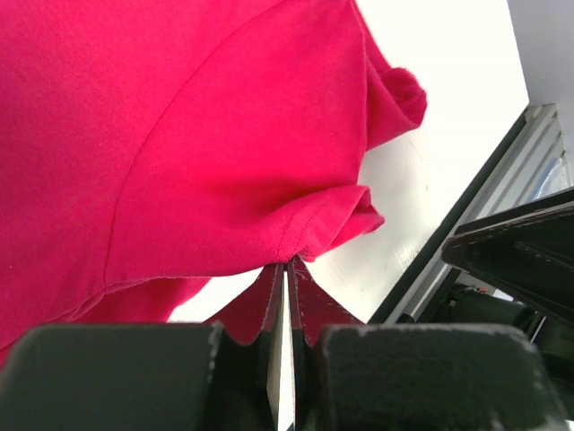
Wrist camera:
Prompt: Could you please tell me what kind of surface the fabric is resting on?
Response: A plain white surface

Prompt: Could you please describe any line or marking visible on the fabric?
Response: A thin, curved seam runs across the otherwise plain fabric.

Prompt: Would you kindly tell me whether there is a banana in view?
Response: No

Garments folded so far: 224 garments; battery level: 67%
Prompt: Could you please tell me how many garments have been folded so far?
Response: 224 garments

Prompt: More than 0.1 m between the camera and the magenta t-shirt @ (179,135)? Yes or no?
Response: yes

